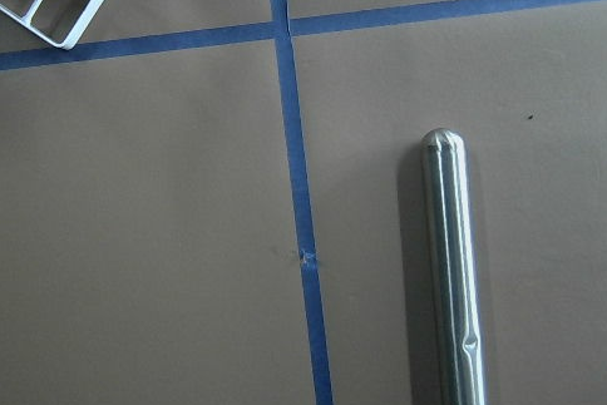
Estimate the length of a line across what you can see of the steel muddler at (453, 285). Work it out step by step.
Actual size ≈ 2.3 cm
Endpoints: (434, 287), (476, 284)
Size in the image = √((476 − 434)² + (287 − 284)²) = 42 px
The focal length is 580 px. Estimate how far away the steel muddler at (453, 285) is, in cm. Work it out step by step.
Distance = focal length × actual size / size in the image = 580 × 2.3 / 42 = 31.8 cm
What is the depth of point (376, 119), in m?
0.338
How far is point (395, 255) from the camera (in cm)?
34.1
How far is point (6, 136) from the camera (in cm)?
33.9
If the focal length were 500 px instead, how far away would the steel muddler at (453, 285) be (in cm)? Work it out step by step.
Distance = focal length × actual size / size in the image = 500 × 2.3 / 42 = 27.4 cm
